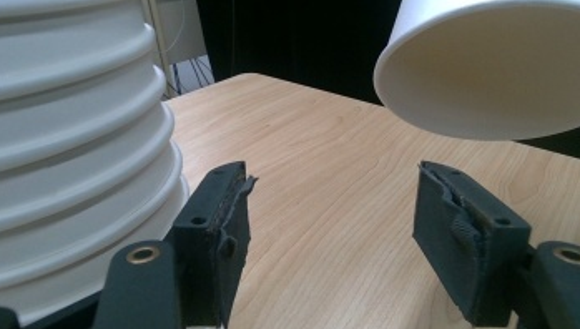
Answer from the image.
Prompt: What is the depth value of point (283,22)?
A) 3.567 meters
B) 2.244 meters
C) 1.411 meters
Response: C)

Prompt: What is the depth value of point (451,248)?
A) 0.084 meters
B) 0.040 meters
C) 0.371 meters
D) 0.176 meters
Response: A)

Prompt: What is the depth value of point (122,251)?
A) 0.017 meters
B) 0.034 meters
C) 0.138 meters
D) 0.068 meters
Response: D)

Prompt: What is the depth value of point (55,112)?
A) 0.038 meters
B) 0.079 meters
Response: B)

Prompt: What is the depth value of point (44,240)?
A) 0.054 meters
B) 0.133 meters
C) 0.208 meters
D) 0.084 meters
Response: D)

